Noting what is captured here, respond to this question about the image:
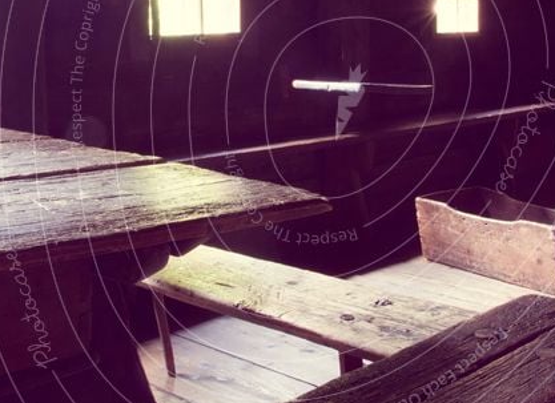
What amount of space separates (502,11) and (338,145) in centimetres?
297

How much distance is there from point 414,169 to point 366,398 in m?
4.83

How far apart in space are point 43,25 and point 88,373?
85.6 inches

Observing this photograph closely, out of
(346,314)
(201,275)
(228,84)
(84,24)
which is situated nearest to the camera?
(346,314)

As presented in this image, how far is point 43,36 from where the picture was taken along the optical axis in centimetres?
379

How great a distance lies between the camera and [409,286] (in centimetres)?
437

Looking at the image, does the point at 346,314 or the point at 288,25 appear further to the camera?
the point at 288,25

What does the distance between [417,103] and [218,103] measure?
6.83 feet

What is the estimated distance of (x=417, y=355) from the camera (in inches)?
68.7

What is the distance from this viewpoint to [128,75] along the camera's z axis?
13.8 feet

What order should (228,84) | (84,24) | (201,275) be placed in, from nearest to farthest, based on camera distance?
1. (201,275)
2. (84,24)
3. (228,84)

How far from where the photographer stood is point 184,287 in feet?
8.09

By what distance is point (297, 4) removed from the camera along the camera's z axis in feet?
16.8

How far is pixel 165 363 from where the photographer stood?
11.2 ft

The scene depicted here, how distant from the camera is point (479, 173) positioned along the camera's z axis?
22.9 feet

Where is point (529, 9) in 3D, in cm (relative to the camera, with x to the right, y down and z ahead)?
(234, -178, 734)

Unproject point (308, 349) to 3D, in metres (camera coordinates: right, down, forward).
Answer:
(0.13, 0.63, 3.54)

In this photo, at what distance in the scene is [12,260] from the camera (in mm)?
1424

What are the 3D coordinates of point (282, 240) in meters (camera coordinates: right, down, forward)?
(0.04, 0.24, 5.22)

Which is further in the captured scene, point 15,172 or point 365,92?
point 365,92

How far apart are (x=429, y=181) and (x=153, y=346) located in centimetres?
337

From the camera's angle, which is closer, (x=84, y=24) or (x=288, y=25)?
(x=84, y=24)

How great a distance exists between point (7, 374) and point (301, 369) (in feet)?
4.99
